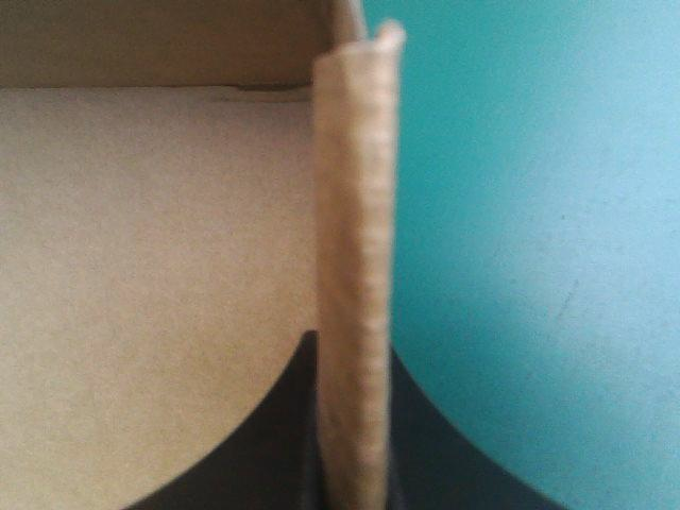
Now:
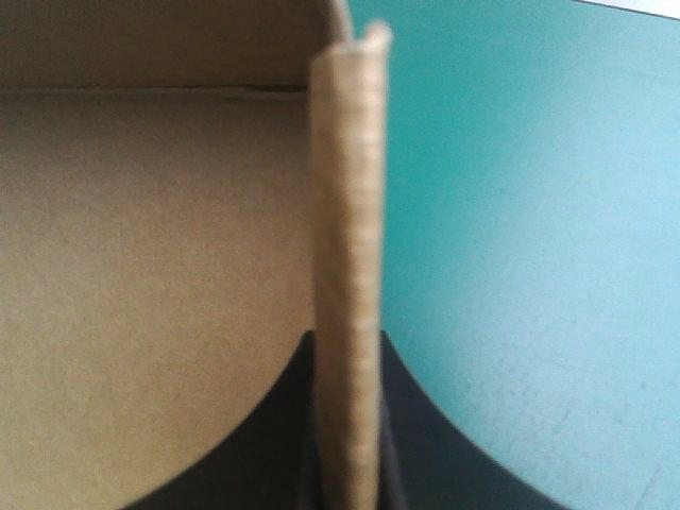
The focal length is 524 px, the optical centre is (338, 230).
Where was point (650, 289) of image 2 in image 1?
[558, 131]
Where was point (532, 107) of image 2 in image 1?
out of view
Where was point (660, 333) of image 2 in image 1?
[565, 168]
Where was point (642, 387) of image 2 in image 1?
[549, 218]
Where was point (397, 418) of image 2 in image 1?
on the gripper
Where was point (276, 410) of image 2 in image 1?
on the gripper
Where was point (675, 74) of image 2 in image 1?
out of view
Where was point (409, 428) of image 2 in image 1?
on the gripper
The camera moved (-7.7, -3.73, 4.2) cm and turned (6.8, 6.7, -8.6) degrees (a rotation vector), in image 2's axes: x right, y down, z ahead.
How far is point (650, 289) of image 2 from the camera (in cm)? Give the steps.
Same point in image 1: (558, 131)
Lens distortion: small
Without the rotation = (558, 131) rotated by (-6.8, -6.7, 8.6) degrees = (494, 224)
Parallax in x = 494 - 650 = -156 px
Pixels from centre = 494 - 338 = 156 px
Depth = (focal length · move right - pixels from centre · move ahead) / parallax = (524 · (-7.7) - 156 · 4.2) / (-156) = (-4034.8 - 655.2) / (-156) = -4690 / (-156) = 30.1 cm
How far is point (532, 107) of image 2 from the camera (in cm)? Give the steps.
Same point in image 1: out of view, so can't triangulate
Estimated depth ≈ 37.0 cm
